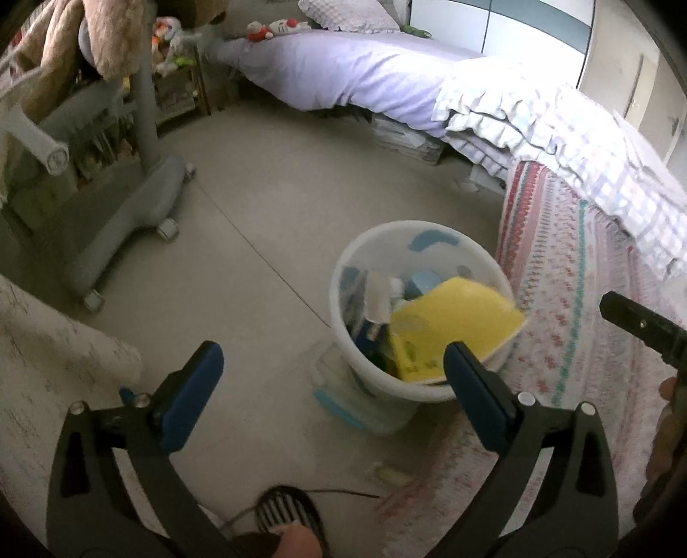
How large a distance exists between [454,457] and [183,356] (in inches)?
20.51

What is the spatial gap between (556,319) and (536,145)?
1.133 feet

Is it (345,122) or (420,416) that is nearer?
(420,416)

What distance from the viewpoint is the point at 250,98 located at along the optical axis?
1.250 meters

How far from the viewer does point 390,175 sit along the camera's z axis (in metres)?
0.816

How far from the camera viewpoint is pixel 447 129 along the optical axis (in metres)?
0.453

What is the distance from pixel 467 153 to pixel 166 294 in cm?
79.4

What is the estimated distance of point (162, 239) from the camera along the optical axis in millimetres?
645

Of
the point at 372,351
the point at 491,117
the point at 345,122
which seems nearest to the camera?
the point at 372,351

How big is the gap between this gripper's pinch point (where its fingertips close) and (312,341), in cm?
39.5

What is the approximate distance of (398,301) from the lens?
0.306 m

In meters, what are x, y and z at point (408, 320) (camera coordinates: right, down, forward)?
(0.064, 0.043, 0.217)

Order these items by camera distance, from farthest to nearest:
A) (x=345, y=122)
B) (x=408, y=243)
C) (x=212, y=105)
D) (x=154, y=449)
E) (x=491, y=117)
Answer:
(x=212, y=105), (x=345, y=122), (x=491, y=117), (x=408, y=243), (x=154, y=449)

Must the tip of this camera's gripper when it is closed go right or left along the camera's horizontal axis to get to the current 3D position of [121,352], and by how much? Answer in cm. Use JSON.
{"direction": "left", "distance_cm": 34.6}

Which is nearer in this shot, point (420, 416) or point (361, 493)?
point (361, 493)

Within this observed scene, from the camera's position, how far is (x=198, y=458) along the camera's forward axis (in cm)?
35.7

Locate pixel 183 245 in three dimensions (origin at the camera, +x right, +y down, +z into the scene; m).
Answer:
(-0.407, -0.067, 0.635)

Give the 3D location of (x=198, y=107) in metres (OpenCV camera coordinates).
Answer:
(-0.750, -0.899, 1.122)

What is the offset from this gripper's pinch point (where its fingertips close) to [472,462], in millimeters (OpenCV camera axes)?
(111, 118, 16)

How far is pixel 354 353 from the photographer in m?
0.195

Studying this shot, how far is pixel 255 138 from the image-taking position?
95.0cm

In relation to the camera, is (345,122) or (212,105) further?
(212,105)

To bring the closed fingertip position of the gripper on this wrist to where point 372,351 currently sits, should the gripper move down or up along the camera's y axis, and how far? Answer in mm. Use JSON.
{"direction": "down", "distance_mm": 44}

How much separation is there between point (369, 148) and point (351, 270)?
2.593 feet

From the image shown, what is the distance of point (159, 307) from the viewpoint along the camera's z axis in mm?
530

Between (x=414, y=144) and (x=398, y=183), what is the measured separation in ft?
0.611

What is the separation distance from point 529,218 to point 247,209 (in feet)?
2.215
